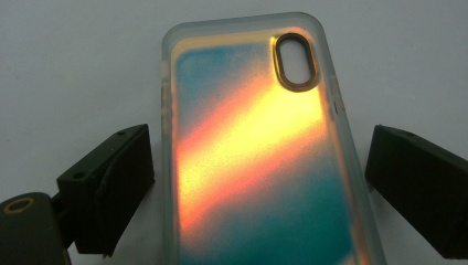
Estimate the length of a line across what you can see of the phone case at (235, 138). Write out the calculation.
True span ≈ 8.1 cm
Opposite edges: (162, 138), (351, 138)
Apparent span = 351 - 162 = 189 px
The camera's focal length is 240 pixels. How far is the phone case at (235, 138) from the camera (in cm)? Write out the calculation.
Depth = focal length · true span / apparent span = 240 · 8.1 / 189 = 10.3 cm
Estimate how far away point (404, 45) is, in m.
0.118
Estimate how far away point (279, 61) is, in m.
0.115
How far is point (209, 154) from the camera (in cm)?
10.0
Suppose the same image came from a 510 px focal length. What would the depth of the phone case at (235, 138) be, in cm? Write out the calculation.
Depth = focal length · true span / apparent span = 510 · 8.1 / 189 = 21.9 cm
